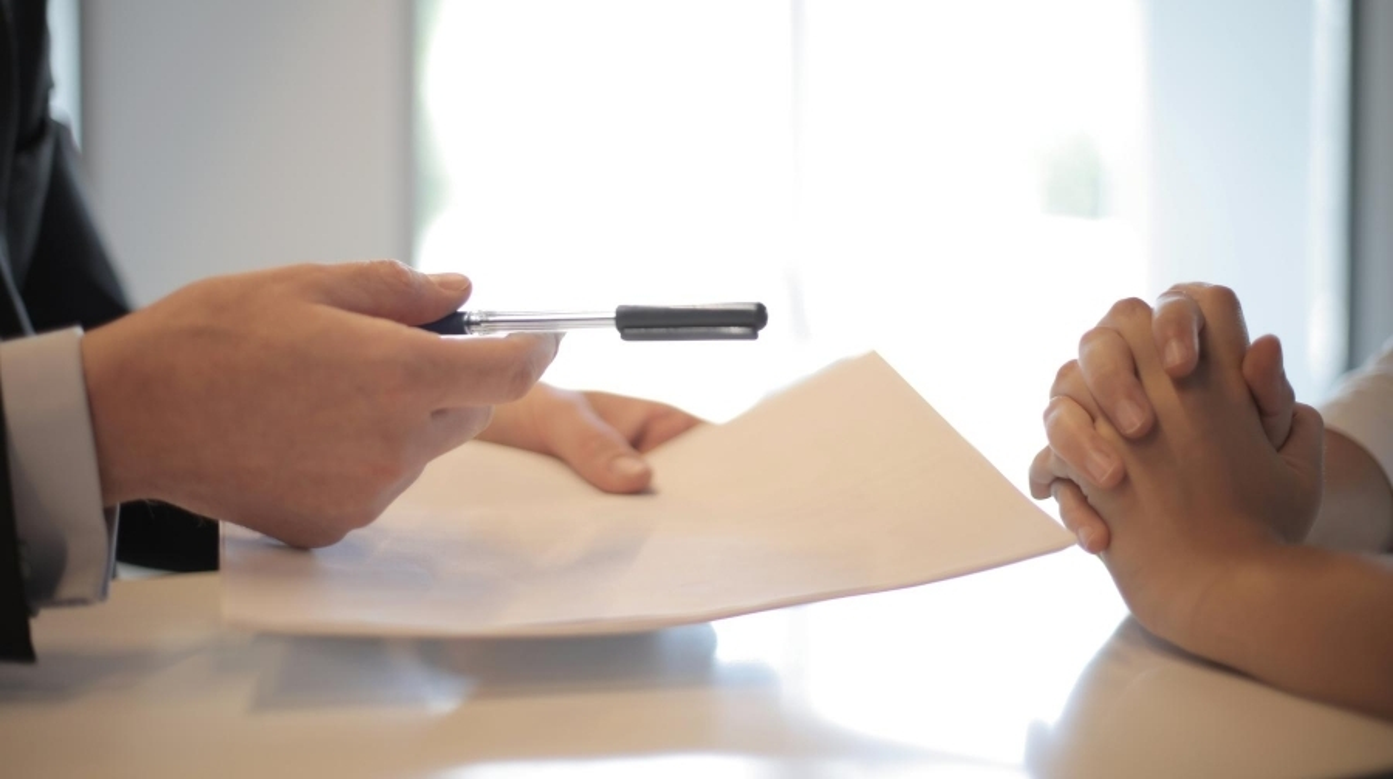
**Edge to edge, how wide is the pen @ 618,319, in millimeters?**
~9 mm

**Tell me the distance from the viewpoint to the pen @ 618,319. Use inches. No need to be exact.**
~17 in

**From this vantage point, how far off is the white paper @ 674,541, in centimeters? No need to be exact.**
~46 cm

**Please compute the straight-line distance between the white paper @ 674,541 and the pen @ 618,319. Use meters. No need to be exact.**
~0.08 m

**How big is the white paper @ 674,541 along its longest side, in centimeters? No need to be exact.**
~27 cm

